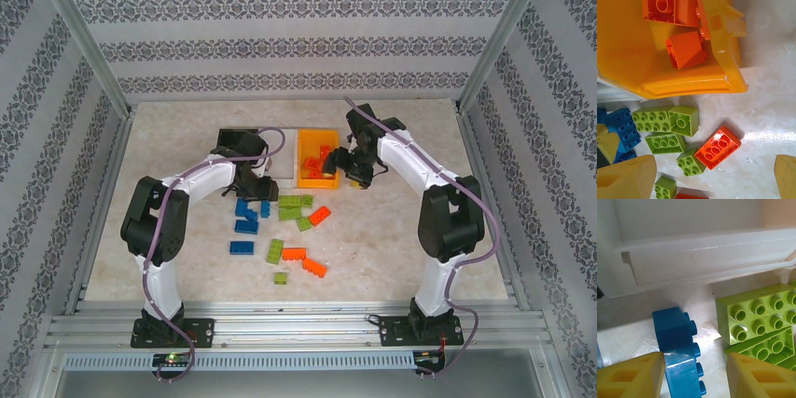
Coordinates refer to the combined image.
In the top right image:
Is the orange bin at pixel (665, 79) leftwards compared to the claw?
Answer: Yes.
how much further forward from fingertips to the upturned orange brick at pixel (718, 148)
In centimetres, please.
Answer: 9.1 centimetres.
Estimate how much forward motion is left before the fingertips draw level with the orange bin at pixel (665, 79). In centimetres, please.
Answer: 8.7 centimetres.
